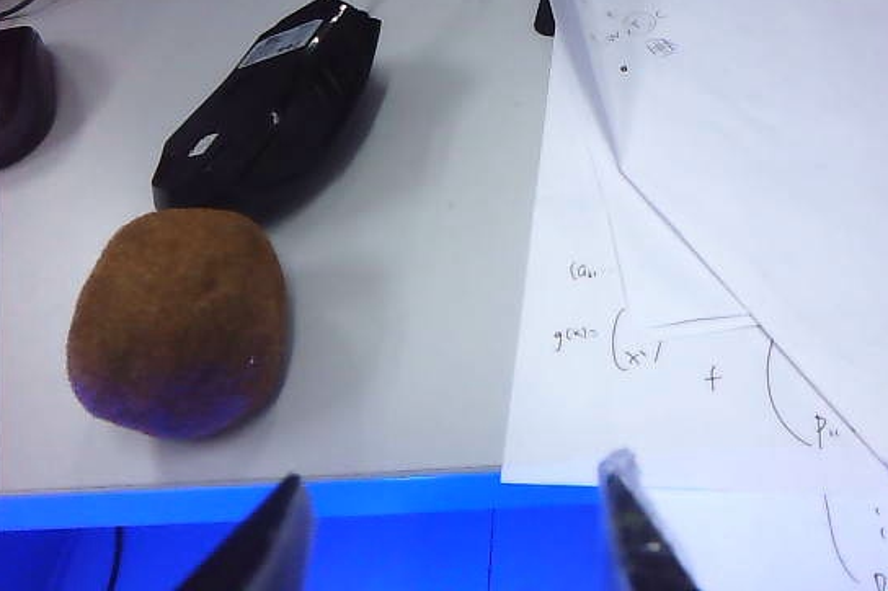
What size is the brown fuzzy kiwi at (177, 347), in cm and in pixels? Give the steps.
Physical size ≈ 6.5 cm
Opposite edges: (177, 209), (177, 436)
Apparent size = 436 - 209 = 227 px
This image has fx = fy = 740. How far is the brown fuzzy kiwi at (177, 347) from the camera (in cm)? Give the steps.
Depth = focal length · physical size / apparent size = 740 · 6.5 / 227 = 21.2 cm
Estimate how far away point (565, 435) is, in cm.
21.0
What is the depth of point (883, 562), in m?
0.176
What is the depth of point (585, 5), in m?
0.370
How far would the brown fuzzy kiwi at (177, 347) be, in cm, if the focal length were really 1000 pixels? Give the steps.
Depth = focal length · physical size / apparent size = 1000 · 6.5 / 227 = 28.6 cm
